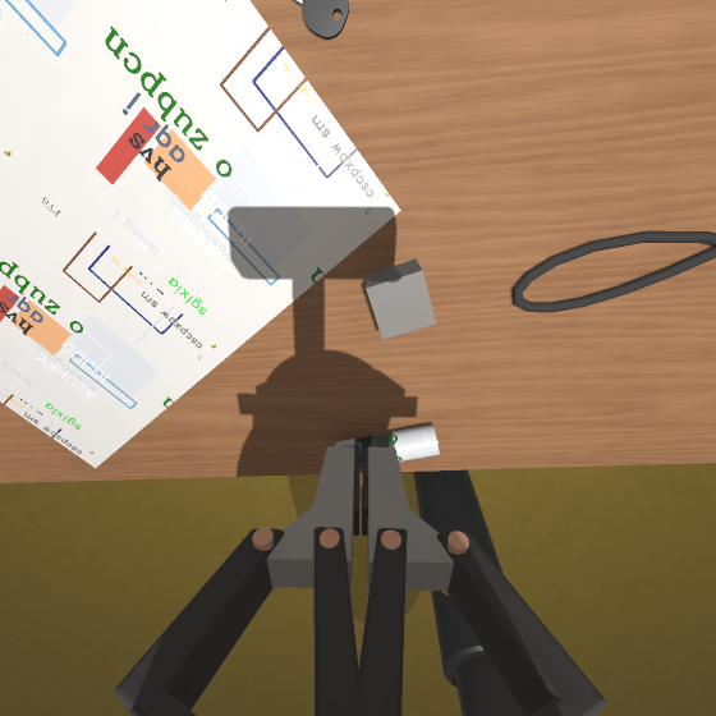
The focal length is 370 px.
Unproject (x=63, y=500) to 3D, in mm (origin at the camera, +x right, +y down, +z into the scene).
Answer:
(-1103, 534, 1379)

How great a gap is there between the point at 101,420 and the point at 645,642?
240.7cm

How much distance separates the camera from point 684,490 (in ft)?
4.191

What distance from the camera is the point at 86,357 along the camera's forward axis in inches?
9.69

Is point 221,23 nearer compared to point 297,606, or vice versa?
point 221,23

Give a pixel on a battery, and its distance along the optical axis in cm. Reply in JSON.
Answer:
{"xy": [403, 440], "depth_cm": 24.9}

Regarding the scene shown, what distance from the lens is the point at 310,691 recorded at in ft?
6.403

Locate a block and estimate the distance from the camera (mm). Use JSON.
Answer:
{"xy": [400, 298], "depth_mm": 192}

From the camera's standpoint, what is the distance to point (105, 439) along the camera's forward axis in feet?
0.905

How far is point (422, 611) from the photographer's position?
1.622 metres

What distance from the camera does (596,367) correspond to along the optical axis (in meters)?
0.240

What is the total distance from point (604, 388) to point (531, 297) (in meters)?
0.087

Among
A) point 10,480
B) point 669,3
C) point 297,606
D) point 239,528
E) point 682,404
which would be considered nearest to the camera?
point 669,3

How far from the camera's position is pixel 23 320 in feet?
0.772

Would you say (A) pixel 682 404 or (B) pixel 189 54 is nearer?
(B) pixel 189 54

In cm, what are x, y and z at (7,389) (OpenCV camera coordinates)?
(-24.7, 2.2, 25.9)

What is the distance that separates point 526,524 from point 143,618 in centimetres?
174.5

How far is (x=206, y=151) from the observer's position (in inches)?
7.53

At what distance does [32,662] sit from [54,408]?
2.677 metres
